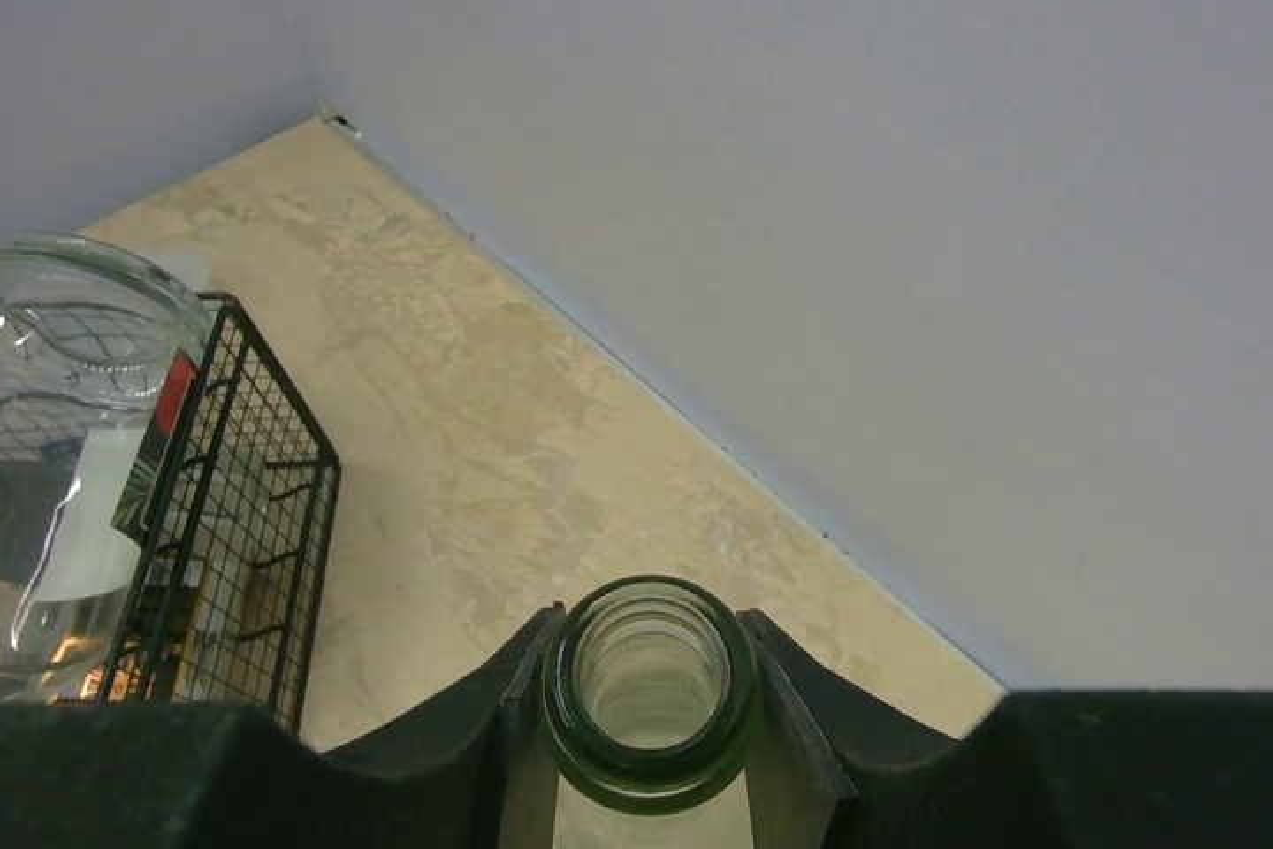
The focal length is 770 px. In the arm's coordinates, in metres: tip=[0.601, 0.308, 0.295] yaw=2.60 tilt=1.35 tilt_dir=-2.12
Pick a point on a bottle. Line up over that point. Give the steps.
Bottle: pixel (59, 328)
Where the gripper would land: (625, 831)
Offset right in the picture ~ -0.215 m
Offset up in the picture ~ 0.139 m
Picture right, in the arm's axes = (cos(yaw), sin(yaw)) = (cos(2.60), sin(2.60)) = (-0.857, 0.516)
Picture up, in the arm's axes = (-sin(yaw), cos(yaw)) = (-0.516, -0.857)
Move = offset right * picture right + offset up * picture up = -0.215 * (-0.857, 0.516) + 0.139 * (-0.516, -0.857) = (0.113, -0.230) m
Target = tip + move = (0.601, 0.308) + (0.113, -0.230) = (0.714, 0.078) m
Length of the move = sqrt(0.113**2 + (-0.230)**2) = 0.256 m
Already lined up (within 0.02 m)? 0.256 >= 0.02, so no
